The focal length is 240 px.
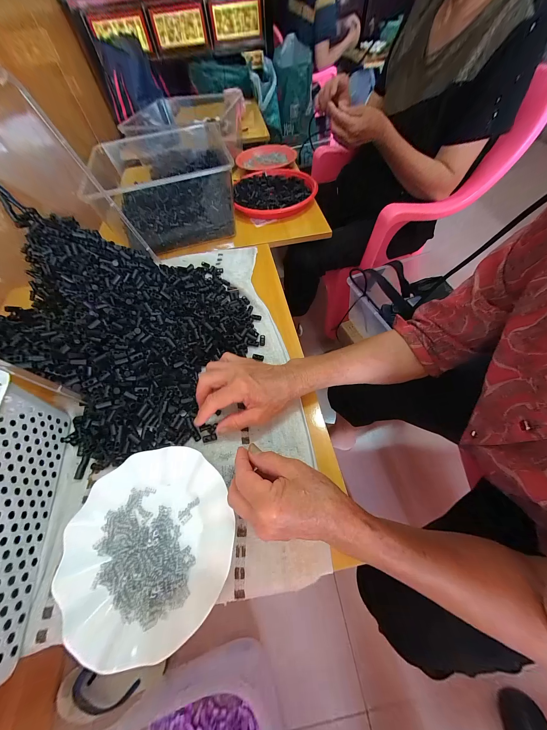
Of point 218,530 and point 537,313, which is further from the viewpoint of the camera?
point 218,530

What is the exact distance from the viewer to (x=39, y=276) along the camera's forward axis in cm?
38.5

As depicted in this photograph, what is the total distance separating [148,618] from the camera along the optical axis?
0.23m

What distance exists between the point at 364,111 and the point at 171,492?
855mm

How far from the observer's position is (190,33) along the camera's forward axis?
4.171ft

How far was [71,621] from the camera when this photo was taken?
229 millimetres

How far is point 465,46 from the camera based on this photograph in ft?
1.63

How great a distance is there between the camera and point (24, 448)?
27.2 cm

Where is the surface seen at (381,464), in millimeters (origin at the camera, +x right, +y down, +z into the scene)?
(343, 316, 749)

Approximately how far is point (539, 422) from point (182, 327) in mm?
440

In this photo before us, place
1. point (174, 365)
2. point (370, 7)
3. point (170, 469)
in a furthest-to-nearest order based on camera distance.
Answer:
point (370, 7) → point (174, 365) → point (170, 469)

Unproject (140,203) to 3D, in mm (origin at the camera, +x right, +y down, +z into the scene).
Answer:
(-348, -421, 613)

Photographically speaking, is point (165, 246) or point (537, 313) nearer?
point (537, 313)

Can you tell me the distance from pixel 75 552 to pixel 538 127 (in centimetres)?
111.7

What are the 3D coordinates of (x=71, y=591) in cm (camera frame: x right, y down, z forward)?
(-20.8, 23.3, 24.2)

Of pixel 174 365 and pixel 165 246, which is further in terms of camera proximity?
pixel 165 246

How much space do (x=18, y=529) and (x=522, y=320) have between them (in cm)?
55.3

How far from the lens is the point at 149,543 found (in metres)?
0.26

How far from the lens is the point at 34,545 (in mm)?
262

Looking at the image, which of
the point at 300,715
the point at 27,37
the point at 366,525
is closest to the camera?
the point at 366,525

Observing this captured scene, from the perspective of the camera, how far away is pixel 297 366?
0.32m

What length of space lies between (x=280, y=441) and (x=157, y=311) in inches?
11.32

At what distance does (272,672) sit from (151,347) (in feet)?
2.54
